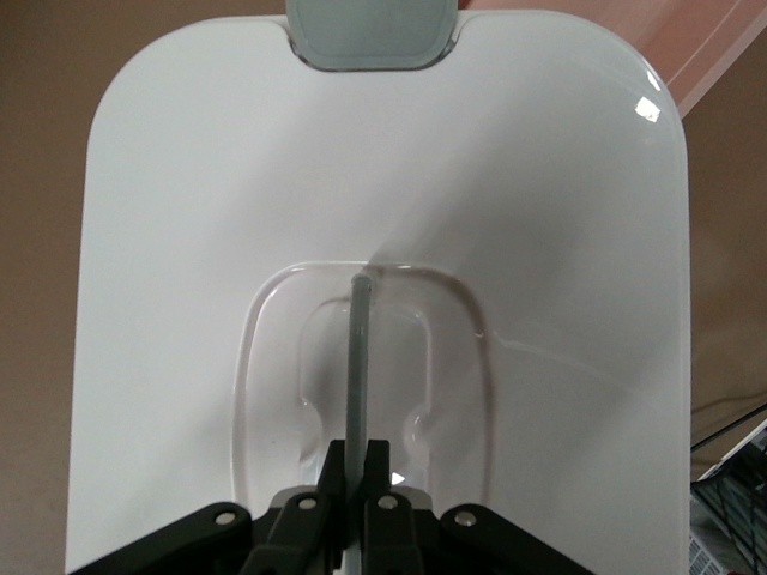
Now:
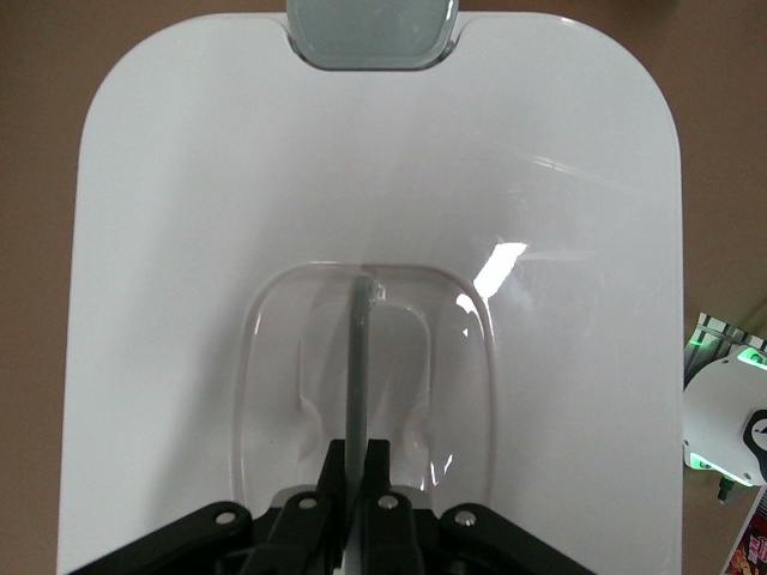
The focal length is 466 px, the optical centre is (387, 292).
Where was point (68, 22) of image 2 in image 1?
[32, 85]
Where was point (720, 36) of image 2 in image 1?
hidden
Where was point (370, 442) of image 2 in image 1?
on the gripper
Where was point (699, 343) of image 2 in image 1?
hidden
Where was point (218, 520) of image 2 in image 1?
on the gripper
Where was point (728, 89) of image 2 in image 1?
hidden
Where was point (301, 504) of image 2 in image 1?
on the gripper
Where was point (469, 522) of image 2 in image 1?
on the gripper
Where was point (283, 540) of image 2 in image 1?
on the gripper
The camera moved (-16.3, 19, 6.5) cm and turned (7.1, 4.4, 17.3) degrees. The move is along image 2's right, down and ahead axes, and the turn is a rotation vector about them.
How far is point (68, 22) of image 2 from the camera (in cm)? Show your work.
Match in image 1: (32, 85)
Lens distortion: small
With the camera's turn undone = (32, 85) rotated by (-7.1, -4.4, -17.3) degrees = (-54, 260)
Disparity in y = 260 - 22 = 238 px
Pixels from centre = 260 - 292 = -32 px
Depth = (focal length · move down - pixels from centre · move ahead) / disparity = (466 · 19 - (-32) · 6.5) / 238 = (8854 - (-208)) / 238 = 9062 / 238 = 38.1 cm
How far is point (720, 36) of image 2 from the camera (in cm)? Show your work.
Match in image 1: hidden, so can't triangulate
Depth ≈ 52.2 cm
